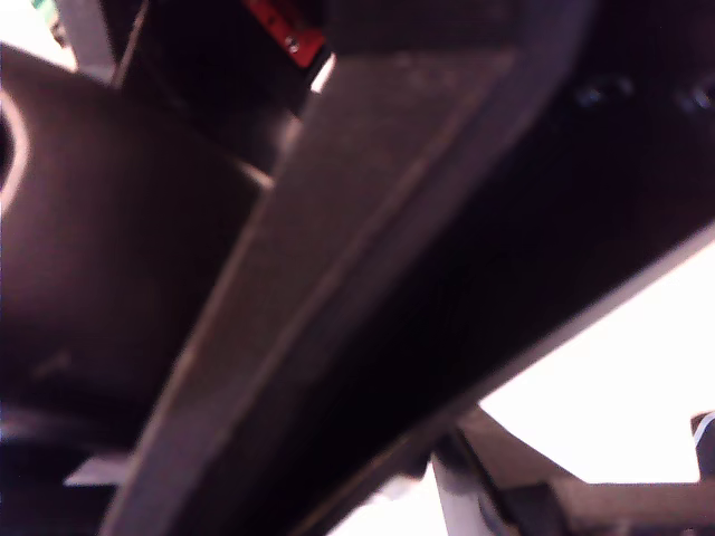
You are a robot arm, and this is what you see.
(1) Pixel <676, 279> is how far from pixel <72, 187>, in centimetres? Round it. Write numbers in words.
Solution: Twenty-seven centimetres
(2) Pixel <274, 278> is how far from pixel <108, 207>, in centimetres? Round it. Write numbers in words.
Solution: Three centimetres
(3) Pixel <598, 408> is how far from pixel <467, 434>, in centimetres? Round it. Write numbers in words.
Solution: Seventeen centimetres
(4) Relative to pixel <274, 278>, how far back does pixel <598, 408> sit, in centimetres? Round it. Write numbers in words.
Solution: Nineteen centimetres
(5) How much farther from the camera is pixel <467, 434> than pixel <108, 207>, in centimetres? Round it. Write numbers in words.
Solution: Three centimetres
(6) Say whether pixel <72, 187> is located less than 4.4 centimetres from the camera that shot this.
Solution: No
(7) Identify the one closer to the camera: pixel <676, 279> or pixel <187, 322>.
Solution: Pixel <187, 322>
